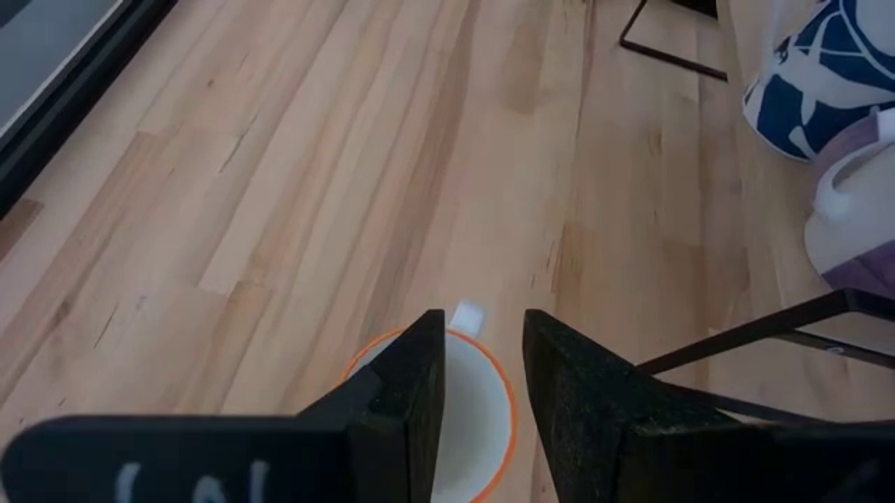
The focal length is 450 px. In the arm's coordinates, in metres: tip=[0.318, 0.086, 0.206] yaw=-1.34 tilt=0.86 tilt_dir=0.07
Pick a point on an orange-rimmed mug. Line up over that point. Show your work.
Orange-rimmed mug: at (477, 440)
Where the gripper would land: (406, 442)
Gap right in the image ≈ 0.024 m
Gap up in the image ≈ -0.010 m
Image right, in the arm's axes = (cos(yaw), sin(yaw)) = (cos(-1.34), sin(-1.34)) = (0.229, -0.973)
Image up, in the arm's axes = (-sin(yaw), cos(yaw)) = (0.973, 0.229)
Move = gap right * image right + gap up * image up = 0.024 * (0.229, -0.973) + (-0.010) * (0.973, 0.229) = (-0.004, -0.026) m
Target = tip + move = (0.318, 0.086) + (-0.004, -0.026) = (0.314, 0.060) m
Distance to move = sqrt((-0.004)^2 + (-0.026)^2) = 0.026 m
Lined up already (within 0.02 m)? 0.026 >= 0.02, so no
